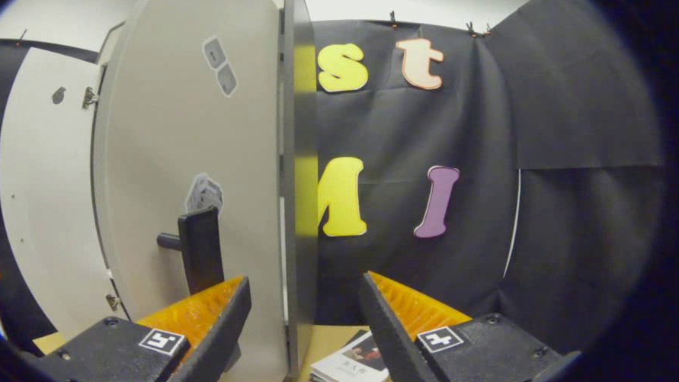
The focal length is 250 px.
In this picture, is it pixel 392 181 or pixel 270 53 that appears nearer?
pixel 270 53

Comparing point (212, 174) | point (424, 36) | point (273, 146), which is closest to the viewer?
point (212, 174)

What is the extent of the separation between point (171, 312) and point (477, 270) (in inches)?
40.67

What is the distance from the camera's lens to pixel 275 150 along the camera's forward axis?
30.5 cm

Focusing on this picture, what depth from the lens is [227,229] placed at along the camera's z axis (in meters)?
0.191

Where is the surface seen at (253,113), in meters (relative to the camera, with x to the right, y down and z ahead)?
(-0.089, -0.094, 0.236)

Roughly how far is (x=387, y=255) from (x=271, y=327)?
2.117 feet

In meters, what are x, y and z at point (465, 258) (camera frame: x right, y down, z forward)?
(0.507, 0.300, 0.840)

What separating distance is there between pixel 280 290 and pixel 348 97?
75.7 cm

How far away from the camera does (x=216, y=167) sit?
0.570 feet

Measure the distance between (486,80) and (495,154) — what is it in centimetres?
34.1

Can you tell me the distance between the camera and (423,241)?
856mm

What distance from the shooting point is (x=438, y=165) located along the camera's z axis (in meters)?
0.823

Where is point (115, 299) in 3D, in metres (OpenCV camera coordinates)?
(-0.549, 0.332, 0.358)

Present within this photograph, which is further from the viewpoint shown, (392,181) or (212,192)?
(392,181)

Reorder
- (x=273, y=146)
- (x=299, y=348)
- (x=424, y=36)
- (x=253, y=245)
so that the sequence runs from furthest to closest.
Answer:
1. (x=424, y=36)
2. (x=299, y=348)
3. (x=273, y=146)
4. (x=253, y=245)

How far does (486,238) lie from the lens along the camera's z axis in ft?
2.681

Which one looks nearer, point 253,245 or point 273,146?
point 253,245

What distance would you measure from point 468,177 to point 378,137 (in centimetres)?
37.6

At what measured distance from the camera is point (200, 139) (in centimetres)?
14.9

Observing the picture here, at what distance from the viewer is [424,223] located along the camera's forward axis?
33.41 inches

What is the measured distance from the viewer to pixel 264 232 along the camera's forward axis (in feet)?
0.886

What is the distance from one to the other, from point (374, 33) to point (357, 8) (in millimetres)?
197
